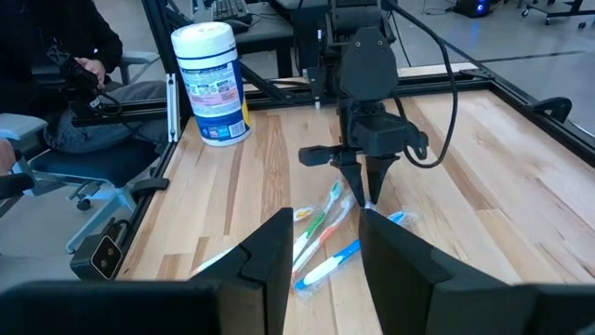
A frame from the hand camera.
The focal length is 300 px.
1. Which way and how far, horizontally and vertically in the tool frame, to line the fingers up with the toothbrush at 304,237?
The gripper should go 2 mm to the left and 177 mm down.
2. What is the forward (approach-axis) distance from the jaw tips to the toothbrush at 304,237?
About 257 mm along the axis.
